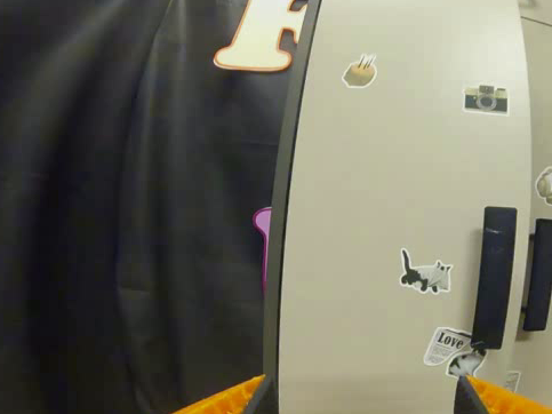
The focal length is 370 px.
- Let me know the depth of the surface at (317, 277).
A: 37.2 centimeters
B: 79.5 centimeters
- A
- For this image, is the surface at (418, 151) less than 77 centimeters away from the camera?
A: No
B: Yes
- B
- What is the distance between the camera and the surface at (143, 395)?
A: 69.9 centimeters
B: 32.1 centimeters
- A
